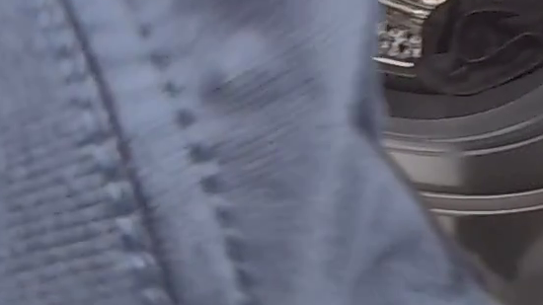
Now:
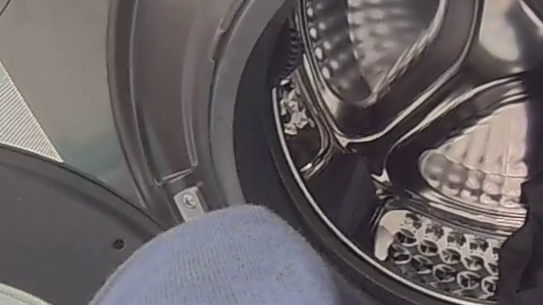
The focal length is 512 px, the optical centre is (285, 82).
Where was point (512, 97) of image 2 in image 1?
out of view
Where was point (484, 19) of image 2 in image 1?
out of view
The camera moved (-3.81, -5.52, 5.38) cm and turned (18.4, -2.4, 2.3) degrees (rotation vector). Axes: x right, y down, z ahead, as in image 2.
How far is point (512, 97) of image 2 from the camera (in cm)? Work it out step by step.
In image 1: out of view, so can't triangulate
Estimated depth ≈ 49.6 cm
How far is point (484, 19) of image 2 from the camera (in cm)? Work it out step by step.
In image 1: out of view, so can't triangulate
Estimated depth ≈ 47.2 cm
